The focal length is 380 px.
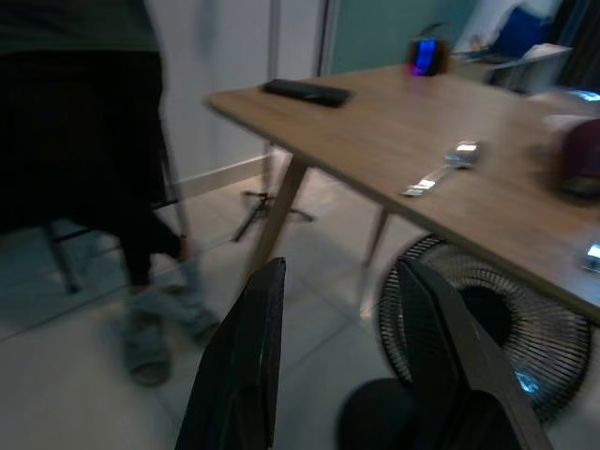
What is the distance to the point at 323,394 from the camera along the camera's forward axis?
937mm

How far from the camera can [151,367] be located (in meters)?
0.923

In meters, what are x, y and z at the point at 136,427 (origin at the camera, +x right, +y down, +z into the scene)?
(-0.354, 0.449, 0.829)

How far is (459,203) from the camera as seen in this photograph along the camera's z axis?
16.91 inches

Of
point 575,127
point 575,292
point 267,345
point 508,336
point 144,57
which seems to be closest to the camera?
point 267,345

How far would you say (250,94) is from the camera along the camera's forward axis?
675 mm

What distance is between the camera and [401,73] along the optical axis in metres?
0.915

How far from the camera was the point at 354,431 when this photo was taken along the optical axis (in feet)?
2.797

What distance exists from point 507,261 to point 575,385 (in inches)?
12.73

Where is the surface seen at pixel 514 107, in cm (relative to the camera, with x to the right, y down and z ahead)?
(43.3, -22.6, 77.9)

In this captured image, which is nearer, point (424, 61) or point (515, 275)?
point (515, 275)

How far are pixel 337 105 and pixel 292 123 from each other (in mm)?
123

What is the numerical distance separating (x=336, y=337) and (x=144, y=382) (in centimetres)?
50.2

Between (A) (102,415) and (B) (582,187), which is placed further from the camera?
(A) (102,415)

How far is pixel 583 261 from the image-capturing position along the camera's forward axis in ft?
1.189

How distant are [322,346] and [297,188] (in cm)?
54.9

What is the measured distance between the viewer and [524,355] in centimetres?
57.7

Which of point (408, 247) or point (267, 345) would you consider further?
point (408, 247)

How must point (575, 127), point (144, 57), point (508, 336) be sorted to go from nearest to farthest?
point (575, 127), point (508, 336), point (144, 57)

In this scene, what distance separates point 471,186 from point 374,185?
0.122 meters

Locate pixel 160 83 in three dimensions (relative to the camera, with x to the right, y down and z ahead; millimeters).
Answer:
(-313, -303, 864)

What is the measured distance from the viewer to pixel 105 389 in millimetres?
890

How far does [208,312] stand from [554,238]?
89.1cm
